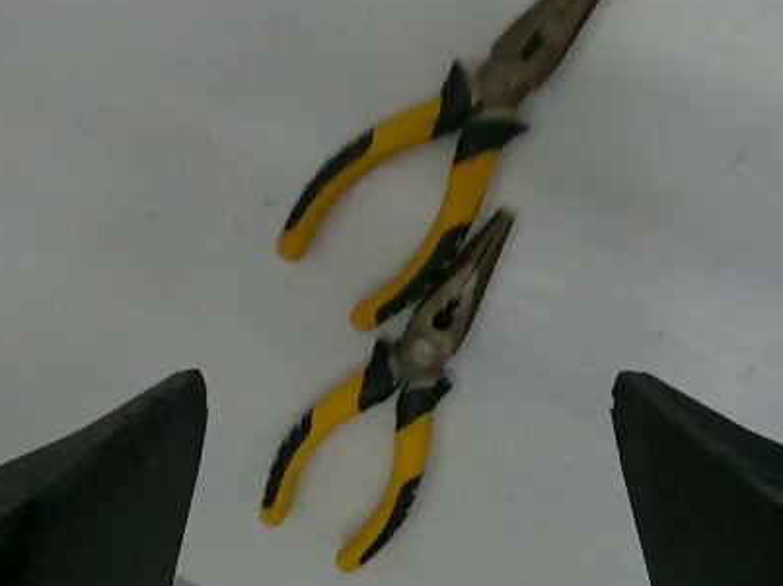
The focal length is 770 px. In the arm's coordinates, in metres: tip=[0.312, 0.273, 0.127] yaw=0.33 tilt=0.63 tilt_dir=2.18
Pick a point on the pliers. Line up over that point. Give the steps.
Pliers: pixel (476, 104)
Where the gripper would land: (484, 252)
Error right in the picture ≈ -0.002 m
Error up in the picture ≈ 0.052 m
Picture right, in the arm's axes = (cos(yaw), sin(yaw)) = (cos(0.33), sin(0.33)) = (0.946, 0.324)
Picture up, in the arm's axes = (-sin(yaw), cos(yaw)) = (-0.324, 0.946)
Move = error right × picture right + error up × picture up = -0.002 × (0.946, 0.324) + 0.052 × (-0.324, 0.946) = (-0.019, 0.049) m
Goal = tip + move = (0.312, 0.273) + (-0.019, 0.049) = (0.293, 0.322) m
Distance to move = √((-0.019)² + 0.049²) = 0.053 m
Lined up to begin with (within 0.02 m)? 0.053 ≥ 0.02, so no
